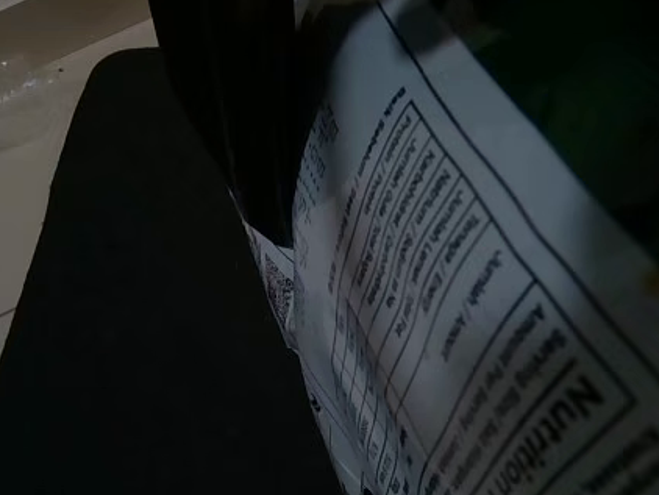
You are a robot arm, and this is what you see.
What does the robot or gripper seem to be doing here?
It seems to be handling or reaching for a food packet, though the photo is too dark to be certain.

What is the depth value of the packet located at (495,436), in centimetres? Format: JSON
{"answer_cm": 7}

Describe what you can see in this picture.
A dim close-up shows a packet with a white nutrition label tilted on its side, next to a large dark surface with a pale floor or tabletop at the upper left.

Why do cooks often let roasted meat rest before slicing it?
So it keeps more of its juices.

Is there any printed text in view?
Yes, there is printed text in view.

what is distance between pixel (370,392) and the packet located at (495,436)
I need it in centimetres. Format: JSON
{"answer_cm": 2}

